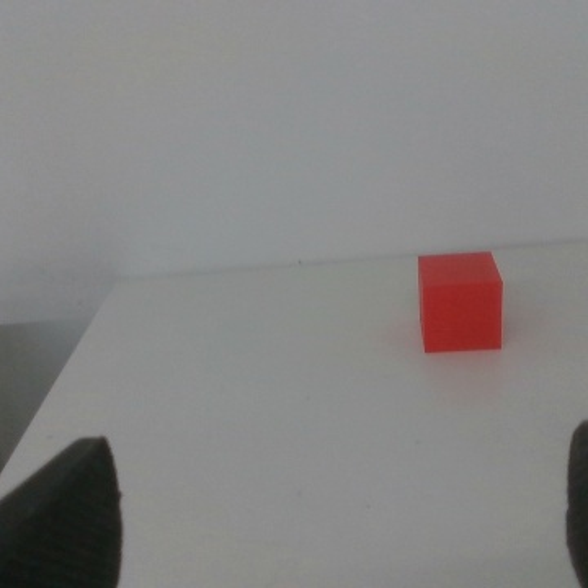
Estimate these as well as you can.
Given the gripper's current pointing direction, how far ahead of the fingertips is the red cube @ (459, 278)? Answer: approximately 37.5 centimetres
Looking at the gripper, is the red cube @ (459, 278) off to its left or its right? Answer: right
